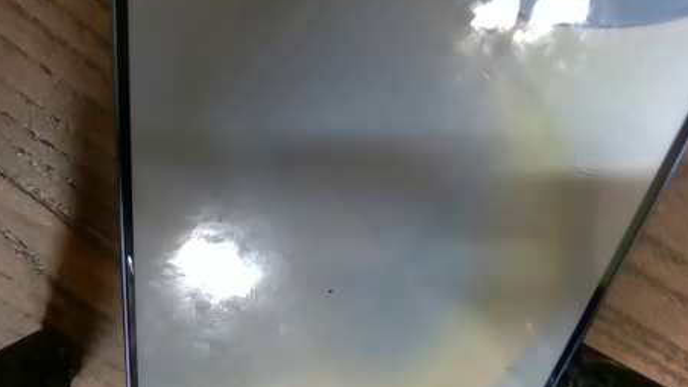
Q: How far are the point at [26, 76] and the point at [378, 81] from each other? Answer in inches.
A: 2.0 inches
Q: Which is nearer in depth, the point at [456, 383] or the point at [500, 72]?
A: The point at [500, 72] is the nearer one.
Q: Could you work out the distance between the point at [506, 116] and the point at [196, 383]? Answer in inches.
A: Around 3.0 inches, point to point.
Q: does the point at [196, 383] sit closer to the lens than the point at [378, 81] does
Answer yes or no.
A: no
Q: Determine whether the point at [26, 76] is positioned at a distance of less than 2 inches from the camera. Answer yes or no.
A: no
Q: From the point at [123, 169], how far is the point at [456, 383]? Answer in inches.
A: Looks like 3.0 inches.
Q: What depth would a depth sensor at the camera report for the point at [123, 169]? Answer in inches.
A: It's about 3.0 inches away.
